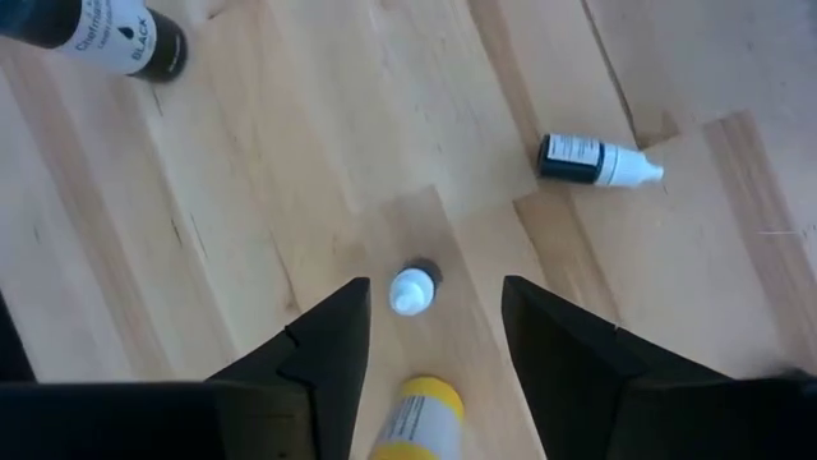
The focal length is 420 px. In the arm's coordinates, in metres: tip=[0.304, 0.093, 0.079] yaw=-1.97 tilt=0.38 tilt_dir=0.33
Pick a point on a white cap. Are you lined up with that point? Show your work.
White cap: pixel (411, 293)
Where the gripper would land: (478, 254)
Error right in the image ≈ -0.021 m
Error up in the image ≈ -0.010 m
Image right, in the arm's axes = (cos(yaw), sin(yaw)) = (cos(-1.97), sin(-1.97)) = (-0.389, -0.921)
Image up, in the arm's axes = (-sin(yaw), cos(yaw)) = (0.921, -0.389)
Move = error right × image right + error up × image up = -0.021 × (-0.389, -0.921) + (-0.010) × (0.921, -0.389) = (-0.001, 0.023) m
Goal = tip + move = (0.304, 0.093) + (-0.001, 0.023) = (0.303, 0.116) m
Distance to move = √((-0.001)² + 0.023²) = 0.023 m
Lined up (within 0.02 m)? 0.023 ≥ 0.02, so no
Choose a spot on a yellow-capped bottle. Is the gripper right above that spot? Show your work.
Yellow-capped bottle: pixel (415, 422)
Where the gripper would land: (478, 254)
Error right in the image ≈ -0.020 m
Error up in the image ≈ -0.061 m
Image right, in the arm's axes = (cos(yaw), sin(yaw)) = (cos(-1.97), sin(-1.97)) = (-0.389, -0.921)
Image up, in the arm's axes = (-sin(yaw), cos(yaw)) = (0.921, -0.389)
Move = error right × image right + error up × image up = -0.020 × (-0.389, -0.921) + (-0.061) × (0.921, -0.389) = (-0.048, 0.042) m
Goal = tip + move = (0.304, 0.093) + (-0.048, 0.042) = (0.256, 0.135) m
Distance to move = √((-0.048)² + 0.042²) = 0.064 m
Lined up (within 0.02 m)? 0.064 ≥ 0.02, so no
